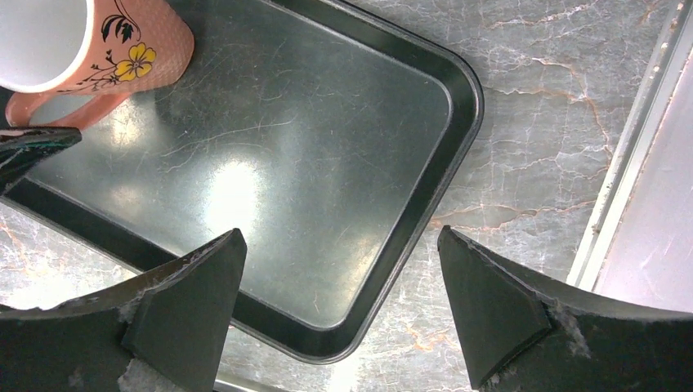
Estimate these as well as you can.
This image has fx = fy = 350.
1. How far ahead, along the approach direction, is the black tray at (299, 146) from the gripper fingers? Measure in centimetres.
Roughly 11.1 centimetres ahead of the tips.
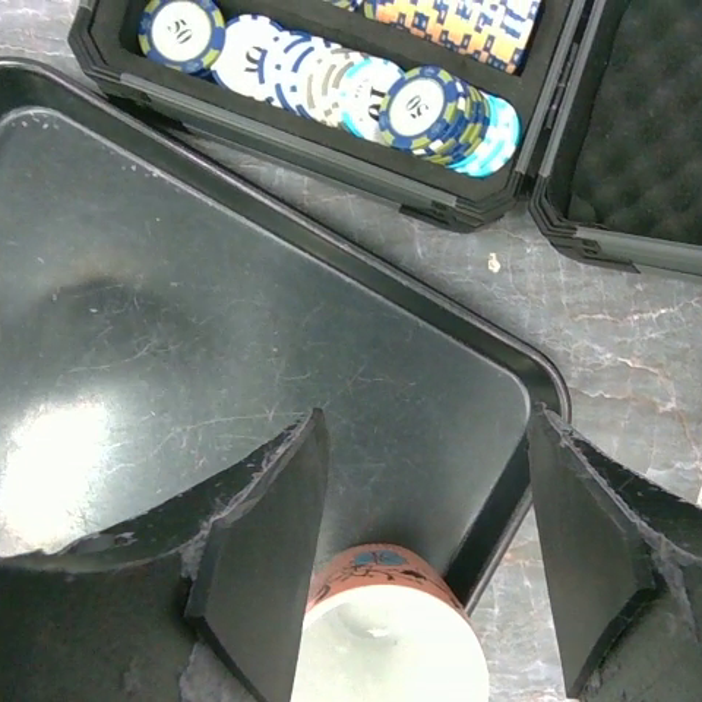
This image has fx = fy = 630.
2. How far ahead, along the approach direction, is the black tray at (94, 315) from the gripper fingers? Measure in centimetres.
Roughly 13.6 centimetres ahead of the tips.
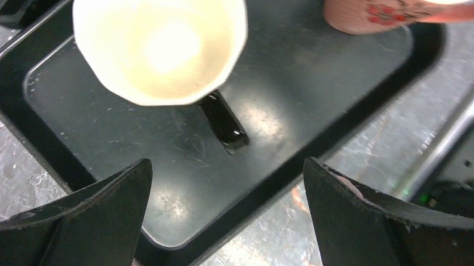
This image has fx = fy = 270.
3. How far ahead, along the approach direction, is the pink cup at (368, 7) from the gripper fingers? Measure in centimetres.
Roughly 9.3 centimetres ahead of the tips.
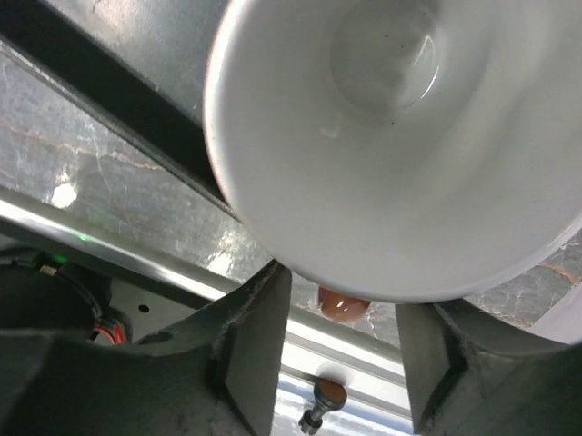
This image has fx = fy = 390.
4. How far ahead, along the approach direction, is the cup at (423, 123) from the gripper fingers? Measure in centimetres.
Roughly 4.2 centimetres ahead of the tips.
